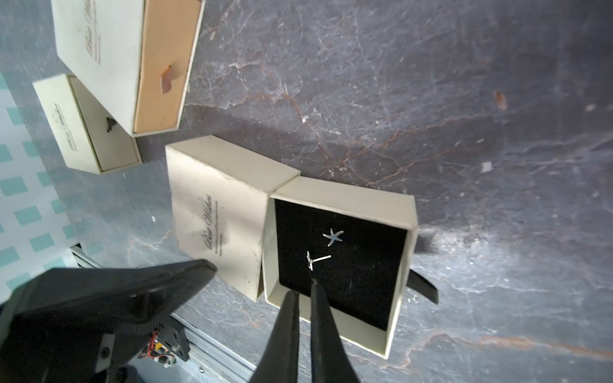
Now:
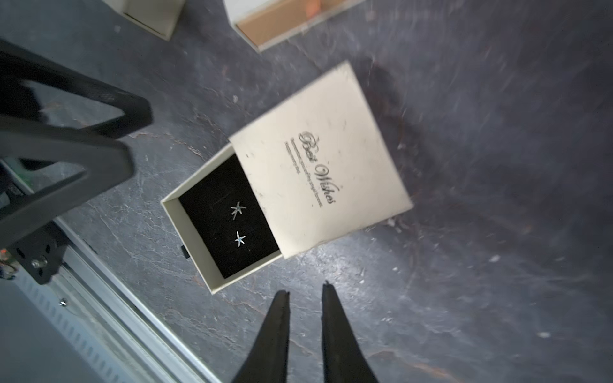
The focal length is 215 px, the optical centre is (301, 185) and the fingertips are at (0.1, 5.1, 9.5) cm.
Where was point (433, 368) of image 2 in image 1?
[508, 339]
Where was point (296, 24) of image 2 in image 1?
[176, 90]
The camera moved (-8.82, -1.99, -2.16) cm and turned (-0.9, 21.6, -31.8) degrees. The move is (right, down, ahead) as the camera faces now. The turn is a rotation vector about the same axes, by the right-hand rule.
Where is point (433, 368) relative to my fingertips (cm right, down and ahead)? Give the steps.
Same point in image 1: (508, 339)
Lens distortion: small
Without the rotation = (508, 339) rotated by (0.9, -21.6, 31.8) degrees = (308, 360)
Parallax in x = 308 − 433 = -125 px
Pixels from centre = 308 − 301 = 7 px
Depth = (focal length × move right − pixels from centre × move ahead) / parallax = (215 × (-8.82) − 7 × (-2.16)) / (-125) = (-1896.3 − (-15.12)) / (-125) = -1881.18 / (-125) = 15.0 cm
Right of the camera ≈ 9.2 cm
Down from the camera ≈ 12.0 cm
Offset = (right, down, depth) − fingertips = (9.2, 12.0, 15.0) − (0.1, 5.1, 9.5) = (9.1, 6.9, 5.5) cm
Between the fingers? no
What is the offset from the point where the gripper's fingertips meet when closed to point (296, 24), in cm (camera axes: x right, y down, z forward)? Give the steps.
Same point in image 1: (176, 90)
Lens distortion: small
Without the rotation = (176, 90) rotated by (0.9, -21.6, 31.8) degrees = (140, -37)
Parallax in x = 140 − 296 = -156 px
Pixels from centre = 140 − 301 = -161 px
Depth = (focal length × move right − pixels from centre × move ahead) / parallax = (215 × (-8.82) − (-161) × (-2.16)) / (-156) = (-1896.3 − 347.76) / (-156) = -2244.06 / (-156) = 14.4 cm
Right of the camera ≈ -0.3 cm
Down from the camera ≈ -10.1 cm
Offset = (right, down, depth) − fingertips = (-0.3, -10.1, 14.4) − (0.1, 5.1, 9.5) = (-0.4, -15.2, 4.9) cm
Between the fingers? no
